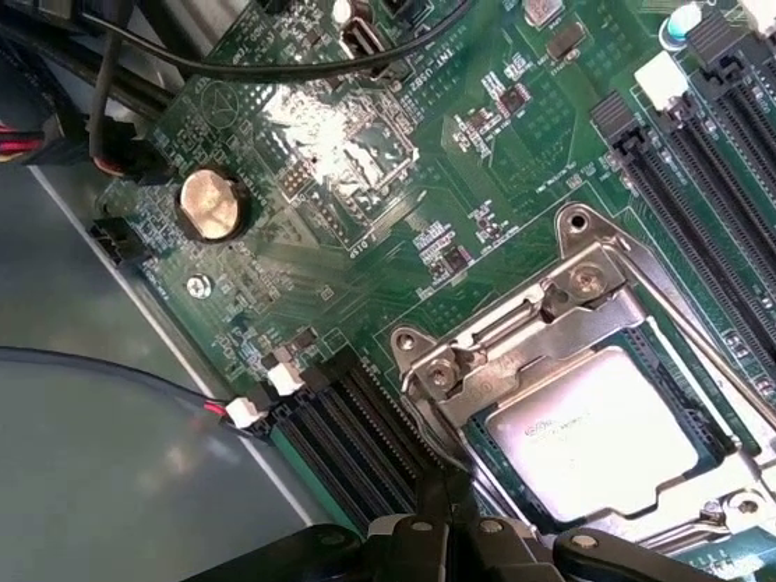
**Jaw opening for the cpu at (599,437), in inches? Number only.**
1.7

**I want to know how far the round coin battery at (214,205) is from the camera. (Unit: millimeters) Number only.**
160

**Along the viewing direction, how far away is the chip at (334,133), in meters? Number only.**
0.147

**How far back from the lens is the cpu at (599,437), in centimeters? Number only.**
14.2

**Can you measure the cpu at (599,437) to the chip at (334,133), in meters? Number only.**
0.107

